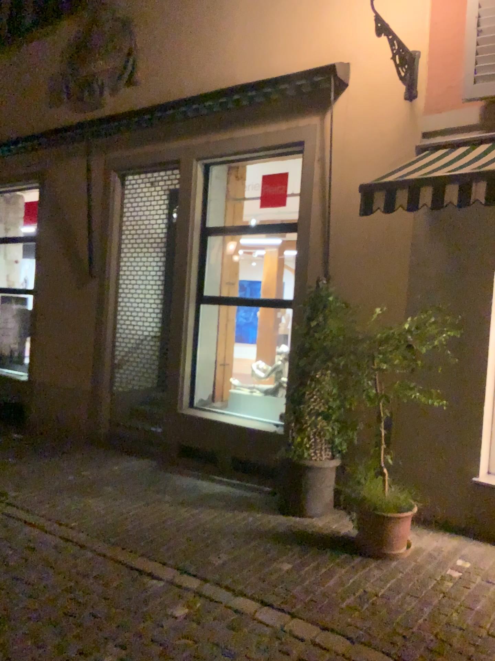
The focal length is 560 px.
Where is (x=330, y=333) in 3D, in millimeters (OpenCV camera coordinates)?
(666, 78, 4434)

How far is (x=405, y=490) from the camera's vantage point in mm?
4320

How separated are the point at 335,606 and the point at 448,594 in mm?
775

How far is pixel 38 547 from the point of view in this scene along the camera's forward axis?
416 centimetres

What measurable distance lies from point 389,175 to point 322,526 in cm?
271

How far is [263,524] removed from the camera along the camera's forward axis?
4590 mm

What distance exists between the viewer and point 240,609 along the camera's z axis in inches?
133

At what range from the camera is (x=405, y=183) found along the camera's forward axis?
12.6ft

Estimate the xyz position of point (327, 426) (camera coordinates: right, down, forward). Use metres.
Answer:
(0.61, 0.77, 4.18)

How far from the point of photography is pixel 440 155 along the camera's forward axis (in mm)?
4250

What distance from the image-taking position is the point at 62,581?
364cm

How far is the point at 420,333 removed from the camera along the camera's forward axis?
3.93 m

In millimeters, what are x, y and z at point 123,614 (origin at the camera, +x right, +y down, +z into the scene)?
(-723, 1712, 3271)

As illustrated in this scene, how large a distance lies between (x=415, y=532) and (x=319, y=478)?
47.0 inches

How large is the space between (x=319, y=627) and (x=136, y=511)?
2181 mm

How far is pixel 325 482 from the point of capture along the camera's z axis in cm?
424
